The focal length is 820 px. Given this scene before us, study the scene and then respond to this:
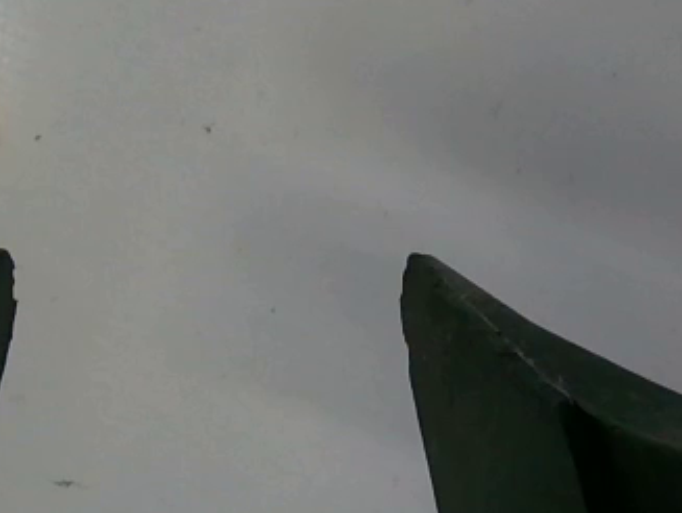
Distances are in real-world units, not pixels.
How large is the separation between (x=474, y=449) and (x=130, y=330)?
0.21 metres

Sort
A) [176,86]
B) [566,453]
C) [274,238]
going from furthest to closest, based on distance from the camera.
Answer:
[274,238]
[176,86]
[566,453]

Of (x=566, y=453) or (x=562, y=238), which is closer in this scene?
(x=566, y=453)

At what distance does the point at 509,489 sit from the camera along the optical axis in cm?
9.4

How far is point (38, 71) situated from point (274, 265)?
0.11 m

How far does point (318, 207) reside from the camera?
0.943 ft

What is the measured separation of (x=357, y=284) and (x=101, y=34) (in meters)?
0.13

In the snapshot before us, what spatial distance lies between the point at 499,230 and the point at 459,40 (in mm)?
70

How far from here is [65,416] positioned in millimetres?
313

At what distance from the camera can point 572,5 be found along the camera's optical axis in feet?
0.88

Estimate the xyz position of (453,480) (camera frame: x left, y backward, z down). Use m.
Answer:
(-0.015, -0.118, 0.030)

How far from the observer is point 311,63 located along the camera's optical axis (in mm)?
266

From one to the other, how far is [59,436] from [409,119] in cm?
18.0

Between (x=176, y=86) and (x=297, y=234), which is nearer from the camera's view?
(x=176, y=86)

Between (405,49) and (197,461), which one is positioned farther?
(197,461)

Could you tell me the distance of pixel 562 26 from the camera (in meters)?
0.27

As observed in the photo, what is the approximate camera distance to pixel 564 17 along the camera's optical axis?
0.882 ft

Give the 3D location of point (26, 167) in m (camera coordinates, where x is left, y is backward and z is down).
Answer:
(0.108, -0.270, -0.030)

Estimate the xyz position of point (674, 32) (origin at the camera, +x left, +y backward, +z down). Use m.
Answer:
(-0.108, -0.275, -0.073)

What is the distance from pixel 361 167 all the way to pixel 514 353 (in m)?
0.19

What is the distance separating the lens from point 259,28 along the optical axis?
259 mm

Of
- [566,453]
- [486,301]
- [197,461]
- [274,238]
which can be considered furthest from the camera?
[197,461]

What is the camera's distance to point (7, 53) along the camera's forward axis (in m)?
0.25
